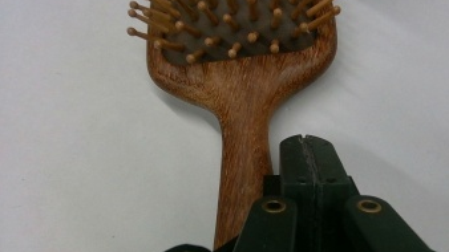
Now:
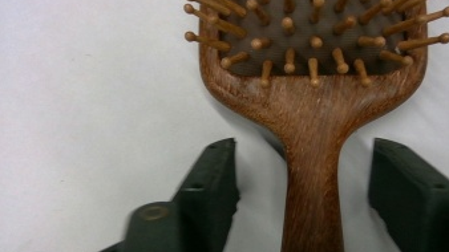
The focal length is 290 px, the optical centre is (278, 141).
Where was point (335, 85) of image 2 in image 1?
[258, 63]
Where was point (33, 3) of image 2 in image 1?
[15, 39]
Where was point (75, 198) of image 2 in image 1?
[33, 194]
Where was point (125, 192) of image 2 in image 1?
[81, 184]
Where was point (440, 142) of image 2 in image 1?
[365, 110]
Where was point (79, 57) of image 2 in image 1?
[49, 76]
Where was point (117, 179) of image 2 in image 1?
[75, 173]
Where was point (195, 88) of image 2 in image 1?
[149, 89]
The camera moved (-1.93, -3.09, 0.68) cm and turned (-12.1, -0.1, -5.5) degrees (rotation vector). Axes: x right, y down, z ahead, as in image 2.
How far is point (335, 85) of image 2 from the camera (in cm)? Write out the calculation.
Match in image 1: (258, 63)
Lens distortion: small
Corrected for the turn = (258, 63) rotated by (12.1, 0.1, 5.5) degrees = (268, -9)
Disparity in y = -9 - 85 = -94 px
Pixels from centre = -9 - 141 = -150 px
Depth = (focal length × move down - pixels from centre × move ahead) / disparity = (290 × (-3.09) - (-150) × 0.68) / (-94) = (-896.1 - (-102)) / (-94) = -794.1 / (-94) = 8.4 cm
